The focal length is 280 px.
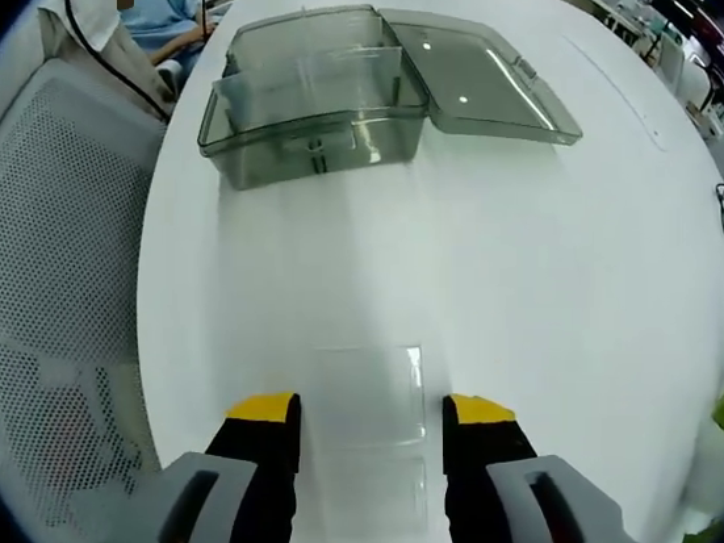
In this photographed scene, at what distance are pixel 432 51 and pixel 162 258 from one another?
24.0 centimetres

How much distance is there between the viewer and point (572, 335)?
0.406 feet

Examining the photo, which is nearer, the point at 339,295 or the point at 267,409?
the point at 267,409

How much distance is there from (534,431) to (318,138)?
0.618 feet

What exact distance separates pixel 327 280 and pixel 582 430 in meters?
0.18

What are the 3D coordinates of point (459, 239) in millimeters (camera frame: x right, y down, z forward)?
(52, -17, 142)

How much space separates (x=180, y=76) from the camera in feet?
1.90

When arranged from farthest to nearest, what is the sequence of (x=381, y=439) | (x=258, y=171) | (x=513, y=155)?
1. (x=513, y=155)
2. (x=258, y=171)
3. (x=381, y=439)

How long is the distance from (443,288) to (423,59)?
0.16 meters

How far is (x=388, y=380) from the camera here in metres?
0.12

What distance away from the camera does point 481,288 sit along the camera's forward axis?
134 mm

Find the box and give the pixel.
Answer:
[313,115]

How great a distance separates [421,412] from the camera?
0.387 feet

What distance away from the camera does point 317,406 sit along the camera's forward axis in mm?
120

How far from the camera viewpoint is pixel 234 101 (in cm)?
13.6

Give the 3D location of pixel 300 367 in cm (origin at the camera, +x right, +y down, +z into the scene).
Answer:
(-3.0, 4.6, 12.6)

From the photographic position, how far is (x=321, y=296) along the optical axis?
135mm

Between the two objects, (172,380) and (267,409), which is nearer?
(267,409)

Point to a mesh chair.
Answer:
(41, 280)
